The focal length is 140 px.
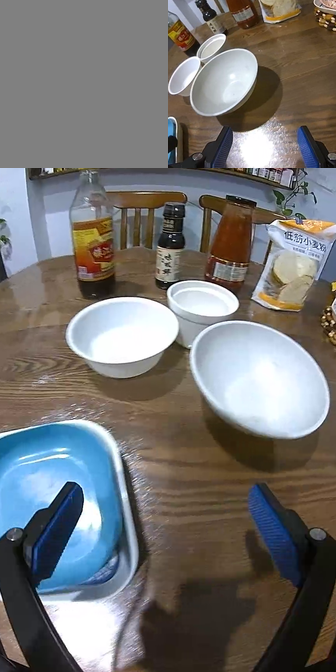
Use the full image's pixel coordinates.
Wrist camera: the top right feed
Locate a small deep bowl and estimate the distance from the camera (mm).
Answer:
(211, 47), 356 mm

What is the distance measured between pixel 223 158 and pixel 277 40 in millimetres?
305

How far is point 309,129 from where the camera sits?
0.192 metres

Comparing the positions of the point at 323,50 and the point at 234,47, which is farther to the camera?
the point at 234,47

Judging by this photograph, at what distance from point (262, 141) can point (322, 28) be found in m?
0.292

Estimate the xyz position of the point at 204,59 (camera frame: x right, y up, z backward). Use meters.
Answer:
(-0.107, 0.055, -0.304)

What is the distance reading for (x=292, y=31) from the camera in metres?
0.337

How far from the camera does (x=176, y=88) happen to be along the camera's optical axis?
357 millimetres

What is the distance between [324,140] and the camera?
174mm

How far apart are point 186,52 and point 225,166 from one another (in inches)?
15.70

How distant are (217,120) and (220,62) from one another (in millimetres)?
120

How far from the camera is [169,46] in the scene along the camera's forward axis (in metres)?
1.317

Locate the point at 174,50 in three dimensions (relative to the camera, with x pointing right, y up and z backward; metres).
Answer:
(-0.390, 0.168, -0.626)

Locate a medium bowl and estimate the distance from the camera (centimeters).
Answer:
(184, 77), 38.5 centimeters

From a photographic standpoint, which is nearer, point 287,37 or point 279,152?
point 279,152

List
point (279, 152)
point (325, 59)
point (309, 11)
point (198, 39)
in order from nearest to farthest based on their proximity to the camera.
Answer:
point (279, 152)
point (325, 59)
point (309, 11)
point (198, 39)

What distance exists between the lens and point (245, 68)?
0.283 metres

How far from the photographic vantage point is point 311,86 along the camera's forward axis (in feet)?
0.760

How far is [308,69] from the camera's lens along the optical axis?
25.3 cm

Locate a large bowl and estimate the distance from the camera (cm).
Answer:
(225, 81), 30.2 cm
